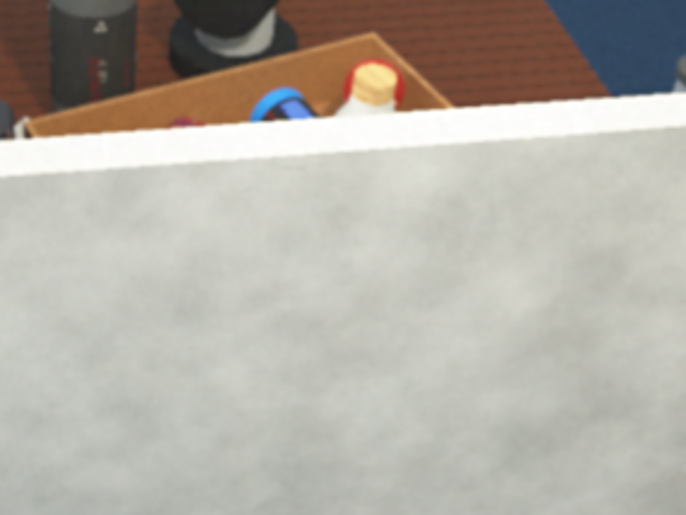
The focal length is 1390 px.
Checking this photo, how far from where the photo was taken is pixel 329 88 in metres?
1.497

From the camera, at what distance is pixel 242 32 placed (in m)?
1.449

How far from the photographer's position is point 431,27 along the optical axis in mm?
1648

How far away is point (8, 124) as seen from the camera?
1.244m

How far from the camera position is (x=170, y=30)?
5.016 feet

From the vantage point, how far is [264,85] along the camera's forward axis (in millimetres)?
1441

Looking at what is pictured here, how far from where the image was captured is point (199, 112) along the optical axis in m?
1.415
